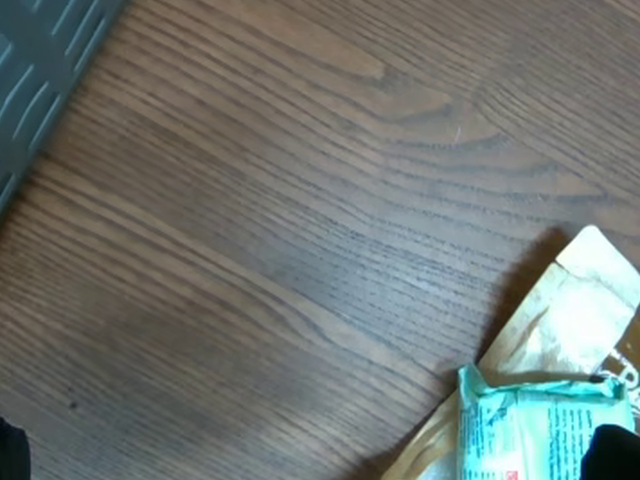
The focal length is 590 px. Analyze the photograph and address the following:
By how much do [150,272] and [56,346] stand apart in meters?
0.056

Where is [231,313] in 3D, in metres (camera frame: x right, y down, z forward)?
(-0.043, 0.036, 0.282)

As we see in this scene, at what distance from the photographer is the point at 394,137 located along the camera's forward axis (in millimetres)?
295

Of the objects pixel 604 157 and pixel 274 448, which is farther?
pixel 604 157

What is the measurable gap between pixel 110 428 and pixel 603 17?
12.82 inches

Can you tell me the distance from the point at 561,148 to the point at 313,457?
0.201m

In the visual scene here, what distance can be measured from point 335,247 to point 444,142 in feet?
0.253

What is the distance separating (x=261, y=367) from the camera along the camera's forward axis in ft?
0.928

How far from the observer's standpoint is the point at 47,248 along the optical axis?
0.894ft

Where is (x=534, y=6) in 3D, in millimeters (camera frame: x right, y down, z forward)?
(111, -121, 306)

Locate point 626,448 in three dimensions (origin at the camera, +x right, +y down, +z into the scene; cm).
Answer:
(4.5, 3.0, 8.6)

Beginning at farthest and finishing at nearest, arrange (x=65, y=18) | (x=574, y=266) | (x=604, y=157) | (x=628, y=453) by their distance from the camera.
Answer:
(x=604, y=157)
(x=574, y=266)
(x=65, y=18)
(x=628, y=453)

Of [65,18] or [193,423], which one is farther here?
[193,423]

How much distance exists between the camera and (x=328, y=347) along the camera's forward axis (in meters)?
0.287

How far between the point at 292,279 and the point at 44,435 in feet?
0.455

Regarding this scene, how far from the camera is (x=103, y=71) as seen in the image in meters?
0.279

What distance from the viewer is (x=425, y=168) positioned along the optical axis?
296 millimetres

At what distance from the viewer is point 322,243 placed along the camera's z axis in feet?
0.946

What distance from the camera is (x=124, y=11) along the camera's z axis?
0.282 m

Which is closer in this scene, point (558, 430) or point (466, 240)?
point (558, 430)

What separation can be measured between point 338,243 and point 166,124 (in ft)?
0.334

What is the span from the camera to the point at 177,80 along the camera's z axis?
282 mm

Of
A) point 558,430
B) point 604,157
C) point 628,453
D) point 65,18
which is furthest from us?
point 604,157
